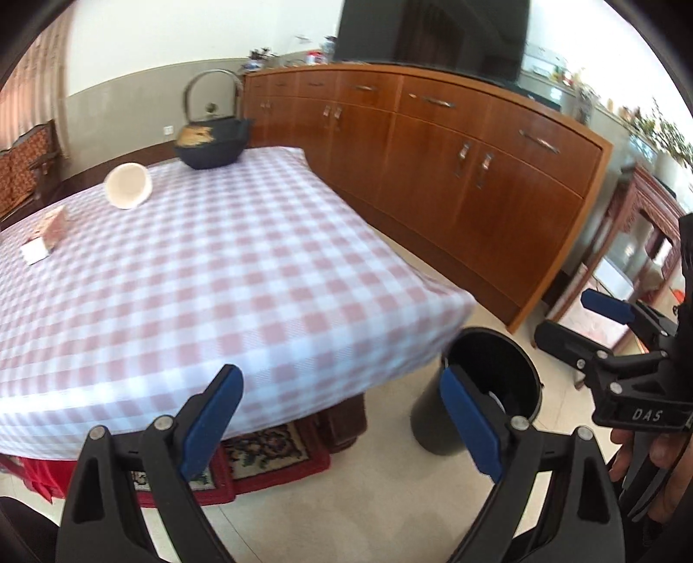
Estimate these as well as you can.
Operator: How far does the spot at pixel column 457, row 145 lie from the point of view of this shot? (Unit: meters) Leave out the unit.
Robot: 0.741
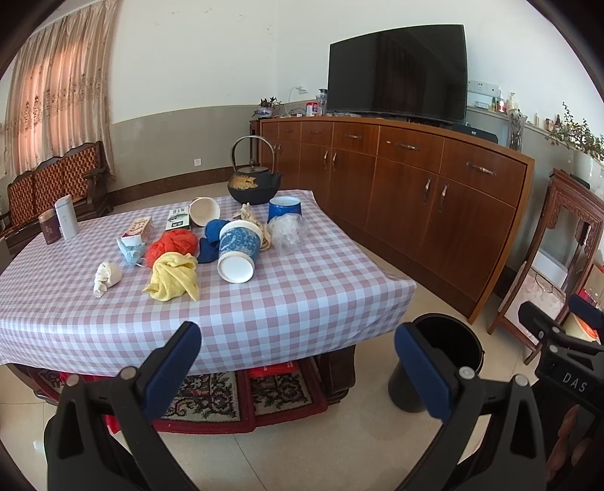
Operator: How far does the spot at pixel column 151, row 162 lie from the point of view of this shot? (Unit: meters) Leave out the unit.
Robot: 2.123
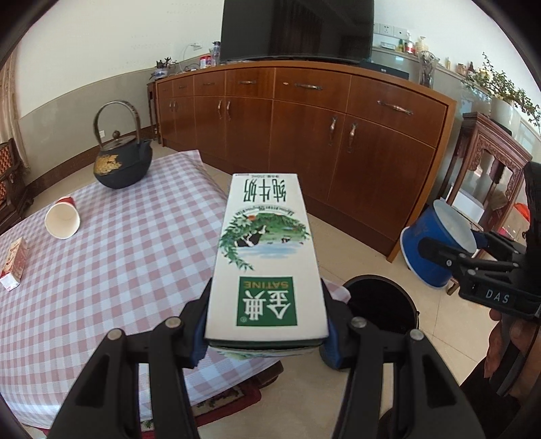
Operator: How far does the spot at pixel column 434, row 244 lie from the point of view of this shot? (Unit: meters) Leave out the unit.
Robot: 0.124
